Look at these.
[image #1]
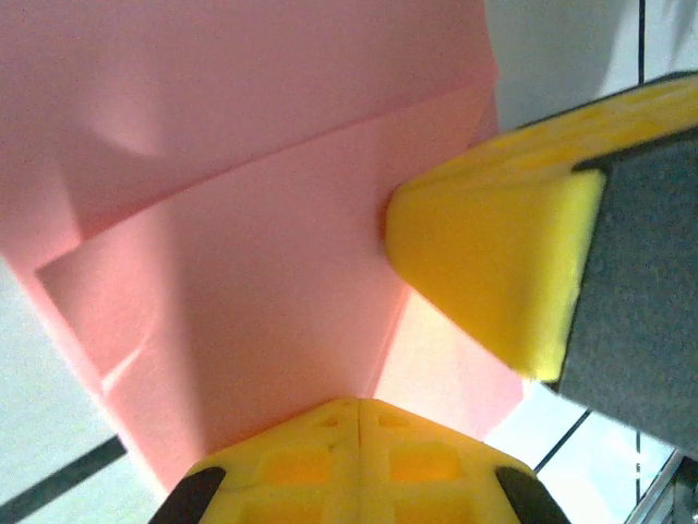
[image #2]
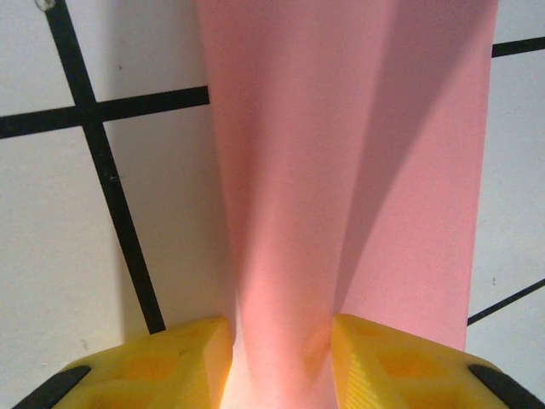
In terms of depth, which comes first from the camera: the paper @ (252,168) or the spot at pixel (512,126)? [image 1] The paper @ (252,168)
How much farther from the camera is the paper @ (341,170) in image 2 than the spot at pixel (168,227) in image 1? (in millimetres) 25 millimetres
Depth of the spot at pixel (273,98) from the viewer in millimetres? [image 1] 71 millimetres
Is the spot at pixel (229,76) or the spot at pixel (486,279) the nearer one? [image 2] The spot at pixel (229,76)
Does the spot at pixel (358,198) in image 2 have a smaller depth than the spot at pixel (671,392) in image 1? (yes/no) No
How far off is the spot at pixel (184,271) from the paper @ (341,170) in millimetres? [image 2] 48 millimetres
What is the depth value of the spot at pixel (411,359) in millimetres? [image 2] 72 millimetres
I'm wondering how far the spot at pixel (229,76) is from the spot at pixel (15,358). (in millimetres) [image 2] 78 millimetres
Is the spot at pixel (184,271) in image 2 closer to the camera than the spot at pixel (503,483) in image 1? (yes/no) No
